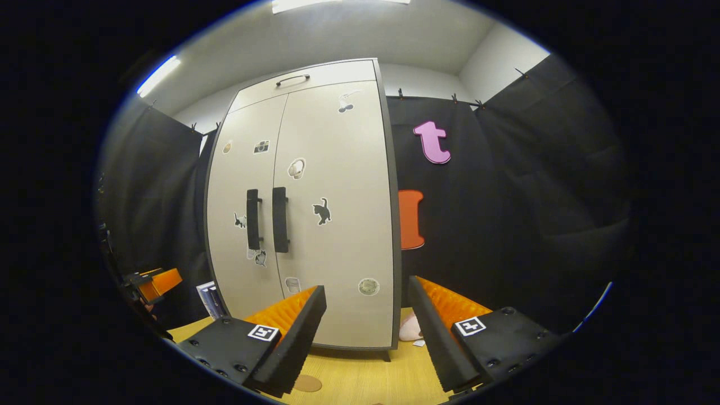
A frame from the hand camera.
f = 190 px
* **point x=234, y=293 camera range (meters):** 0.350
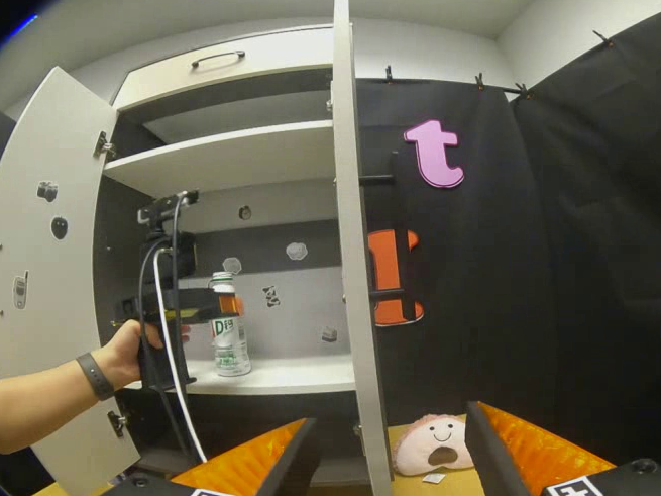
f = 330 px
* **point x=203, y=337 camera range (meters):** 0.735
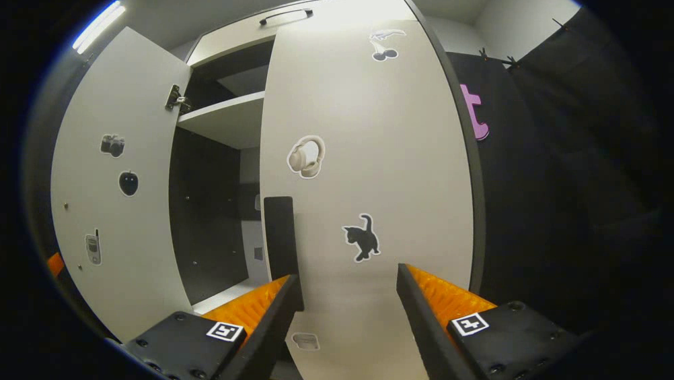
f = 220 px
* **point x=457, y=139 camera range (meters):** 0.215
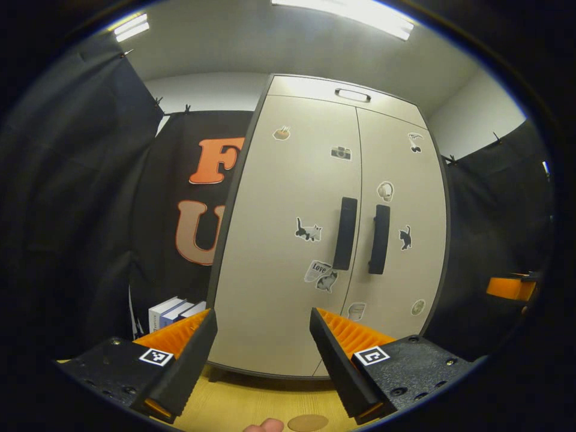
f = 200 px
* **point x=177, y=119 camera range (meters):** 0.851
